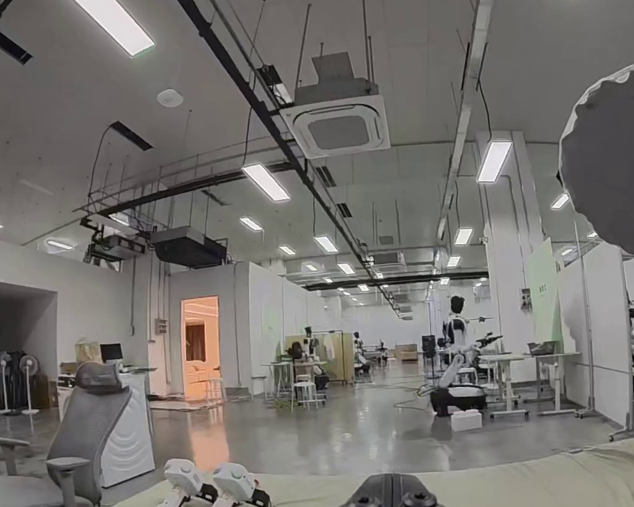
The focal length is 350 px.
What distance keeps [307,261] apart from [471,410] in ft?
19.87

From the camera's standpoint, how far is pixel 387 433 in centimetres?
344.3

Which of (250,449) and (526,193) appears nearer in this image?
(250,449)

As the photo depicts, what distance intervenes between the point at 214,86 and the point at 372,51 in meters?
2.58

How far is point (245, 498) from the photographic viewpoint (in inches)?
33.45

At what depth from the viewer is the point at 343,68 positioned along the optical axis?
17.055 ft

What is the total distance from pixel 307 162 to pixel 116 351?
5745mm

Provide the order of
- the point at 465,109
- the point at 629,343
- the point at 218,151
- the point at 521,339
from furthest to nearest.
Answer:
the point at 218,151, the point at 521,339, the point at 465,109, the point at 629,343

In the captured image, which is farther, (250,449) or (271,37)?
(271,37)

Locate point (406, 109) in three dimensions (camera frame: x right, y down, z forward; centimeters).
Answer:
(152.8, -273.0, 611.7)

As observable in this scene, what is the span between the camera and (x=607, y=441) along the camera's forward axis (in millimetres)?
1832

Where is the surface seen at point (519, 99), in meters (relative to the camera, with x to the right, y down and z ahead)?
(3.436, -3.010, 5.343)

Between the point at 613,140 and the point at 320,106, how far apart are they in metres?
2.85

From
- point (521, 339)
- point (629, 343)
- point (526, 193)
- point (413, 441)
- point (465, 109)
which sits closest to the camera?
point (629, 343)

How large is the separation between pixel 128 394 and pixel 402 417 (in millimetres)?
3734

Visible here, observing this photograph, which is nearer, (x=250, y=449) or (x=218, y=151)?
(x=250, y=449)

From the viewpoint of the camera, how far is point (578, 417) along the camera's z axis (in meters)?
2.70

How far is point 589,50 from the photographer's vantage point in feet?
12.40

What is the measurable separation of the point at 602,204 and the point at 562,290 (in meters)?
3.27

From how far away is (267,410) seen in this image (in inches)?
217.48

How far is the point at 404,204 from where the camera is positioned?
29.457 ft

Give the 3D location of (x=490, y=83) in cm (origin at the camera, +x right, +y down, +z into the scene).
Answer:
(274.9, -307.8, 516.6)

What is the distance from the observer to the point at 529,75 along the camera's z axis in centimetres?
473.1
